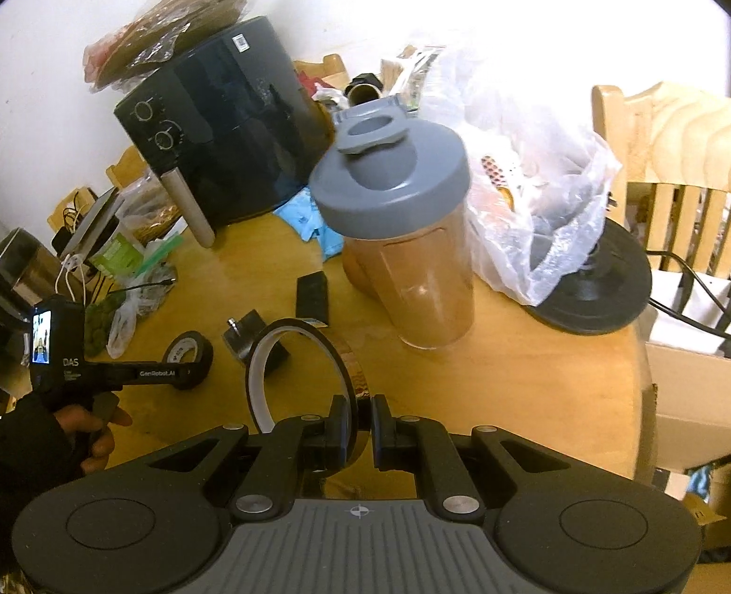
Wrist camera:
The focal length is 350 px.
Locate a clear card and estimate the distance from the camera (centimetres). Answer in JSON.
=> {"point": null, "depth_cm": null}
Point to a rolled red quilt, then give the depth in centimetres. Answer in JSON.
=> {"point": null, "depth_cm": null}
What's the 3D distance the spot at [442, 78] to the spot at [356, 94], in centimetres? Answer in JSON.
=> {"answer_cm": 9.4}
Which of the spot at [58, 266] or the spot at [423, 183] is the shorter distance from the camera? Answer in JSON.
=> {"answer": "spot at [423, 183]"}
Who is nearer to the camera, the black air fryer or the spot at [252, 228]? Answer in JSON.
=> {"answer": "black air fryer"}
